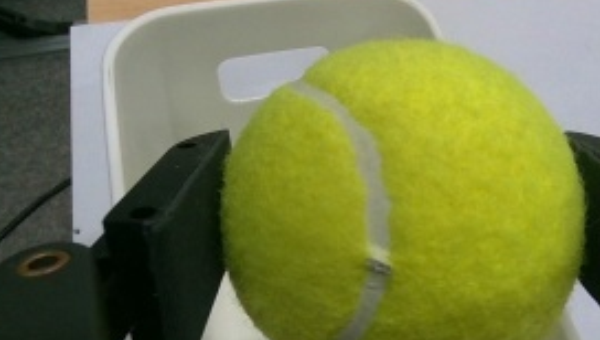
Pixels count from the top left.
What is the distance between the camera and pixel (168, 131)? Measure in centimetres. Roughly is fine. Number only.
18
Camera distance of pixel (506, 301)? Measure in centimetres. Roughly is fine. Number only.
7
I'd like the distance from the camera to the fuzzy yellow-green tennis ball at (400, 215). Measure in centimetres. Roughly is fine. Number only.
7
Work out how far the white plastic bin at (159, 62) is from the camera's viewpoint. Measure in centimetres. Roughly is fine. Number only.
17
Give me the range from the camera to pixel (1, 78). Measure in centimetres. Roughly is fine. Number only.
118
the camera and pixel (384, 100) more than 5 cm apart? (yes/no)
yes
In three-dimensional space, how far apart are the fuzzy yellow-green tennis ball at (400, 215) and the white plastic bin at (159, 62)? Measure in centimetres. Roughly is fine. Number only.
12
